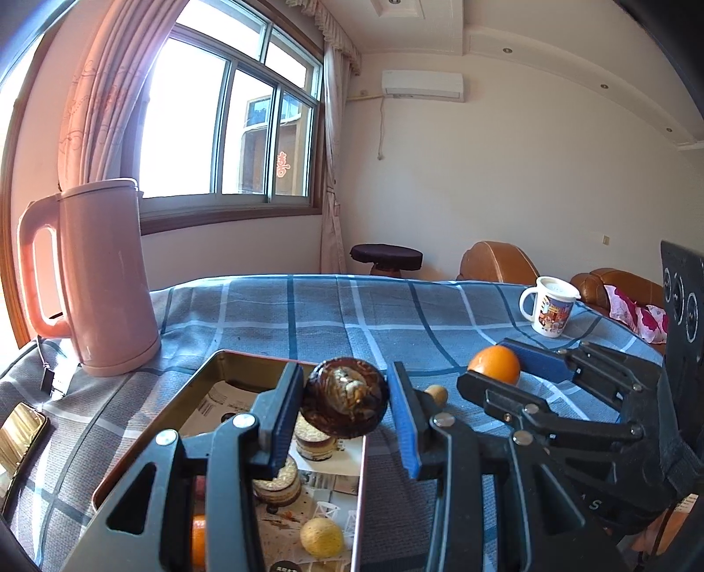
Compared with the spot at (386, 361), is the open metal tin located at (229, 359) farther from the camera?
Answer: No.
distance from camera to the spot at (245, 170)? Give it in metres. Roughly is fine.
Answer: 1.50 m.
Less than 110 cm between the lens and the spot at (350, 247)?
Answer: No.
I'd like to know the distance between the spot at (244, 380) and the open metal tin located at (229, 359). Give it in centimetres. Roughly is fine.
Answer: 3 cm.
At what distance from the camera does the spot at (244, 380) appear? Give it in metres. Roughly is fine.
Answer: 0.26 m.
